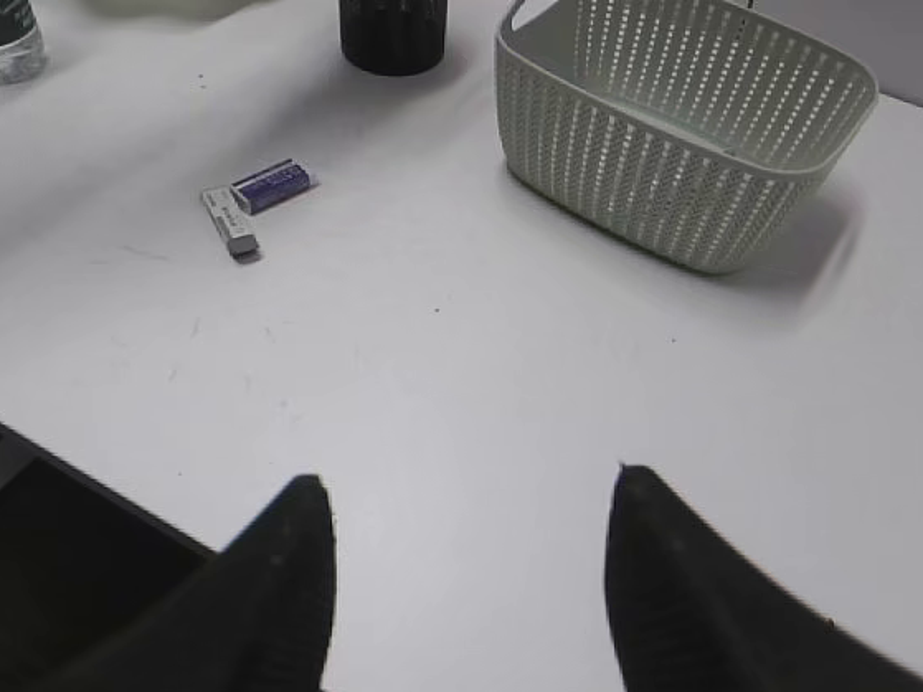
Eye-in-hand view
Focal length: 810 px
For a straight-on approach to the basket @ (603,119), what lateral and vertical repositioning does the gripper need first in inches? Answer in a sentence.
Translate 2.9 inches right and 0.5 inches up.

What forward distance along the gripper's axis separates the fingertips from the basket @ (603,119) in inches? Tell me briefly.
Roughly 13.7 inches ahead of the tips.

